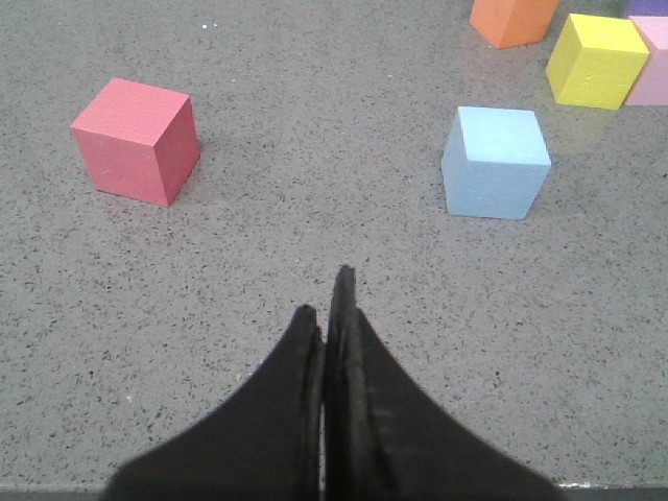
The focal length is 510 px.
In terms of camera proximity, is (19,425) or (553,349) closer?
(19,425)

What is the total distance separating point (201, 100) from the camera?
47.3 centimetres

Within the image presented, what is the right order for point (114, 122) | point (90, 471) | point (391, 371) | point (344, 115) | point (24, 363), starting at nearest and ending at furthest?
point (391, 371) < point (90, 471) < point (24, 363) < point (114, 122) < point (344, 115)

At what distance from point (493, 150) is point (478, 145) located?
0.42 inches

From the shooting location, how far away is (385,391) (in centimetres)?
8.1

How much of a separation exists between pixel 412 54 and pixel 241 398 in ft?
1.709

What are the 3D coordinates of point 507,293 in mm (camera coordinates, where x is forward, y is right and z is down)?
(354, 119, 46)

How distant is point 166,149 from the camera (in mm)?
360

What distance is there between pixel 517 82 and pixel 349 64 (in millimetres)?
171

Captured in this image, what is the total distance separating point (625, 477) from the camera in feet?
0.920

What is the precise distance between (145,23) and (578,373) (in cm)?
52.5

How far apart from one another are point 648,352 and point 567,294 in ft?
0.191

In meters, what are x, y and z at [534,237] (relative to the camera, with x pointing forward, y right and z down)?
(0.389, 0.151, 0.008)

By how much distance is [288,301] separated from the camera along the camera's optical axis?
34.0 centimetres

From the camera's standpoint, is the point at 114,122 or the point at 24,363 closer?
the point at 24,363

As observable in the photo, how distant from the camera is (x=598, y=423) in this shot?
0.300 m

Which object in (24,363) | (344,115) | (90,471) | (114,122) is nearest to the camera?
(90,471)

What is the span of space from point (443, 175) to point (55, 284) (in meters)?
0.296

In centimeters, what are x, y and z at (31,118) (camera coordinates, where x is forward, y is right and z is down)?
(44.3, -26.0, -9.3)

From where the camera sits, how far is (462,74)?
0.526 m

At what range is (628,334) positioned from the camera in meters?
0.339

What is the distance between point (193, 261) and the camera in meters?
0.356

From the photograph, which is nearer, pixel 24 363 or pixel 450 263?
pixel 24 363
